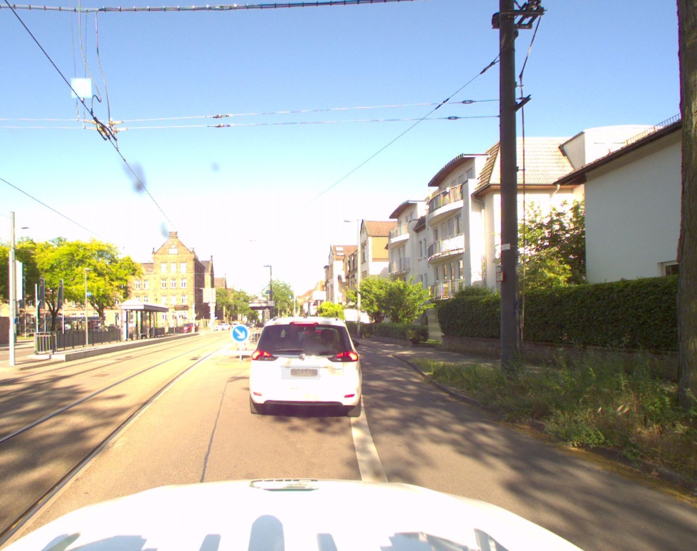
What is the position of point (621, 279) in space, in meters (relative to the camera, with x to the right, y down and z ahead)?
(6.21, 0.18, 11.08)

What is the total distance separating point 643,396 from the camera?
538cm

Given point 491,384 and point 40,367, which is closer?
point 491,384

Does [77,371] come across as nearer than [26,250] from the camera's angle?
Yes

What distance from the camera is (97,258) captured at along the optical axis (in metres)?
49.8

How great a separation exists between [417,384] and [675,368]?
5.89 metres

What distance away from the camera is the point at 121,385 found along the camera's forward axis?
9.52m

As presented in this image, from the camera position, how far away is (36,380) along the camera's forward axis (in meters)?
10.4

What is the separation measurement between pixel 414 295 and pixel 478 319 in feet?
46.5

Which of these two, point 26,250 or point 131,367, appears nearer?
point 131,367

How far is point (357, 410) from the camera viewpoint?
6.41m

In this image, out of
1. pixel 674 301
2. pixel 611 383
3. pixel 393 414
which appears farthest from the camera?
pixel 393 414

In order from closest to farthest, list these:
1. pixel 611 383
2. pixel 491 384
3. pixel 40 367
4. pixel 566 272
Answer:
pixel 611 383 < pixel 491 384 < pixel 40 367 < pixel 566 272

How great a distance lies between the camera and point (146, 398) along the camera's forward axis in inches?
308

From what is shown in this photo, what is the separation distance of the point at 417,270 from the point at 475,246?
957cm

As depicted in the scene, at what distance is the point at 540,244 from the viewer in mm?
21033

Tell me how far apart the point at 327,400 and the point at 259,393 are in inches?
40.9

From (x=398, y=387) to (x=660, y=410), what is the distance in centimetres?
540

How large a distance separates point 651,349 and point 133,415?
7.83 m

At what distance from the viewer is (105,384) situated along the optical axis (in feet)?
31.5

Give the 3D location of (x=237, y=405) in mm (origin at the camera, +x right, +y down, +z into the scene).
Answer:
(-2043, 2340, 7246)

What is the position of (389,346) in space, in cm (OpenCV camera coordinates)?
(216, 408, 2442)

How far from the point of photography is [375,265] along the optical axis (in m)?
51.2
